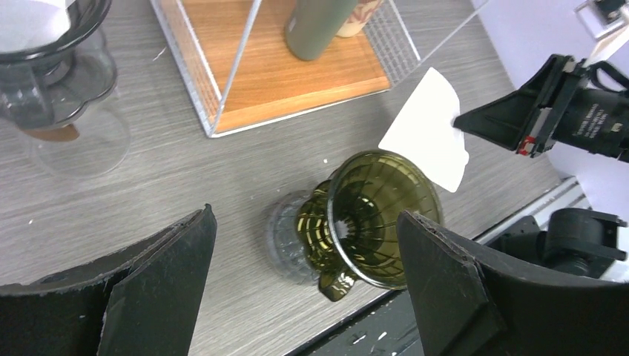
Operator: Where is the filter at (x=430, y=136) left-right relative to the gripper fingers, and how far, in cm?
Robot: right: 14.8
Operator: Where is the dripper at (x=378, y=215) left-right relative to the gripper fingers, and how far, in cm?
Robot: right: 6.3
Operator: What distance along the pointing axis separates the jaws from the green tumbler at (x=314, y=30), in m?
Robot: 0.312
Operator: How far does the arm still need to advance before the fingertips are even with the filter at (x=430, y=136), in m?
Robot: 0.214
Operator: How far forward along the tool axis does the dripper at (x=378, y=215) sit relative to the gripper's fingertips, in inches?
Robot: 3.3
